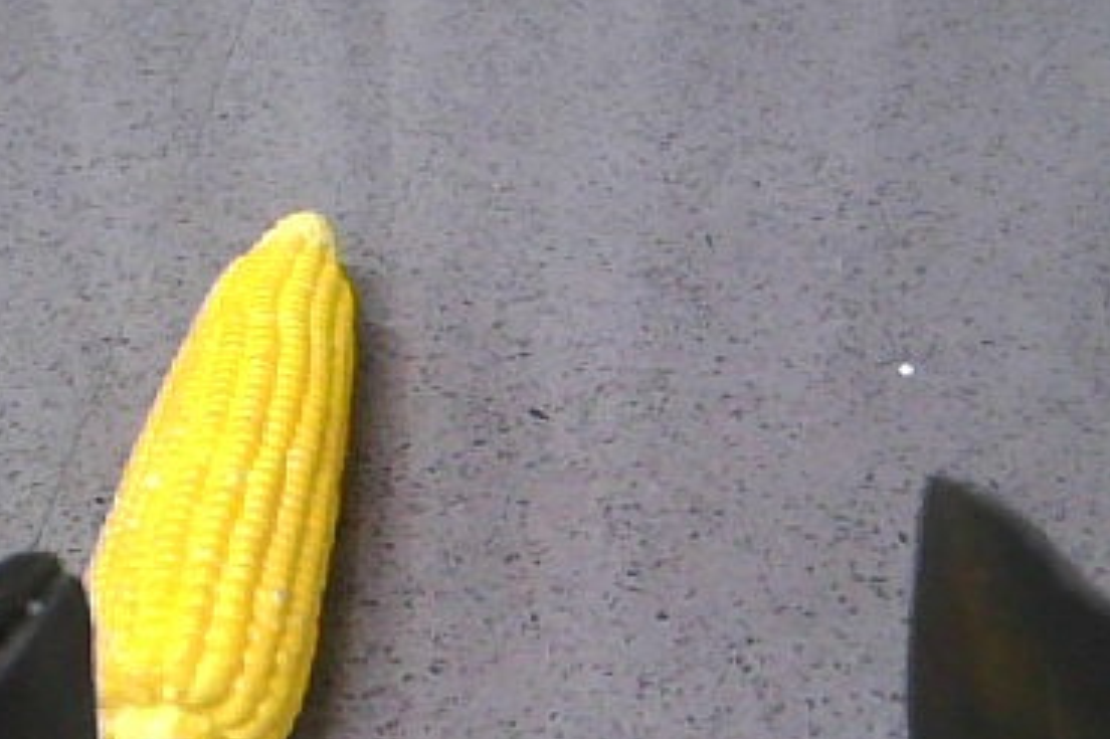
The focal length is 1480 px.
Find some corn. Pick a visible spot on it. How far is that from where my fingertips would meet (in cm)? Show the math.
Where the fingertips would meet: pixel (519, 650), depth ≈ 11.7 cm
Corn: pixel (212, 550), depth ≈ 30.8 cm
Ahead = object depth - fingertip depth = 30.8 - 11.7 = 19.1 cm
Right of the fingertips ≈ -5.9 cm
Down from the fingertips ≈ 3.2 cm
Straight-line distance = √(ahead² + right² + down²) = √(19.1² + (-5.9)² + 3.2²) = 20.2 cm
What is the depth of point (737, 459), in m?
0.39
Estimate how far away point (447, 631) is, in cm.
34.9
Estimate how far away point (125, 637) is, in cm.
29.3
